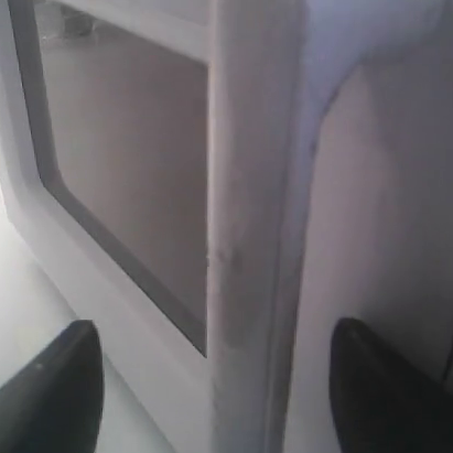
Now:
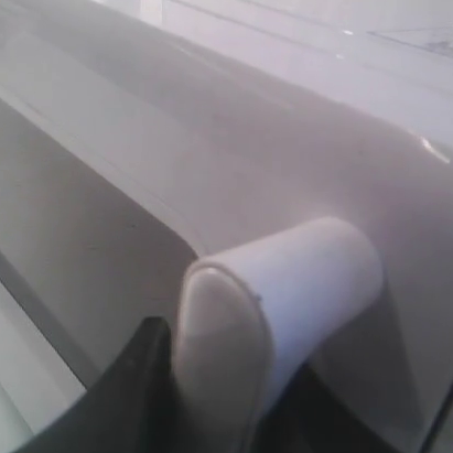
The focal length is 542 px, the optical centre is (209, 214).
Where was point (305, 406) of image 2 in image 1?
on the gripper
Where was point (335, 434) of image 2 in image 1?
on the gripper
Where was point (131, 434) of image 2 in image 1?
on the gripper
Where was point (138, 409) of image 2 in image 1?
on the gripper
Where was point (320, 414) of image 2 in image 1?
on the gripper
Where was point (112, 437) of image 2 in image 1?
on the gripper
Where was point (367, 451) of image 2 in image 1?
on the gripper
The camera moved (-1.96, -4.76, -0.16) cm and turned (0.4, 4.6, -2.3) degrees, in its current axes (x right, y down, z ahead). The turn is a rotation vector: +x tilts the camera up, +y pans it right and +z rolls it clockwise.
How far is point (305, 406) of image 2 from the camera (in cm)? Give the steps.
Match in image 1: it moves with the camera, so can't triangulate
Estimated depth ≈ 8.2 cm
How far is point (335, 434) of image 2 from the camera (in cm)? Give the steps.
Match in image 1: it moves with the camera, so can't triangulate
Estimated depth ≈ 7.4 cm
